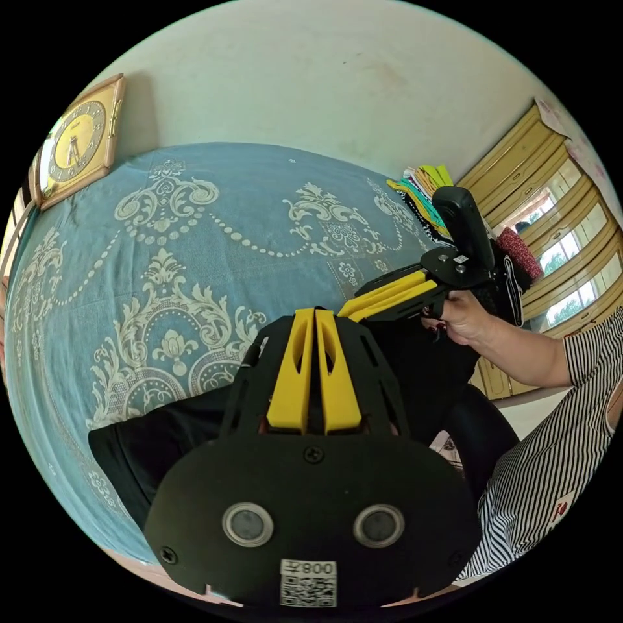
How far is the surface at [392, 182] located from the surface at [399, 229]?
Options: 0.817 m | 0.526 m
0.526 m
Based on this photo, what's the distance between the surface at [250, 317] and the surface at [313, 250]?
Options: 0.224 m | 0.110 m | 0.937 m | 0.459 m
0.224 m
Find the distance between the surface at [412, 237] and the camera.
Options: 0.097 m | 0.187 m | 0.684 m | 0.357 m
0.684 m
